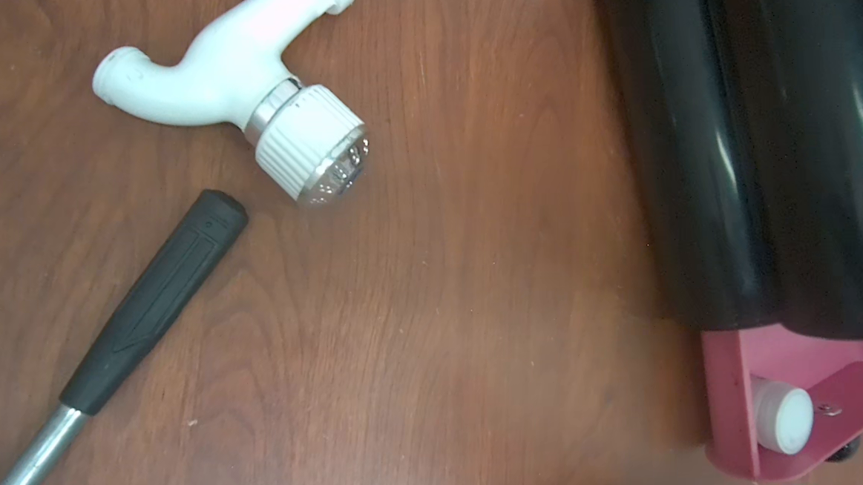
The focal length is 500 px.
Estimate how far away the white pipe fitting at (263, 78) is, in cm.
17.1
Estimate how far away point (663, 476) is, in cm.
27.4
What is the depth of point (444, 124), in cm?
23.4
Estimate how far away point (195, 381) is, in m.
0.182
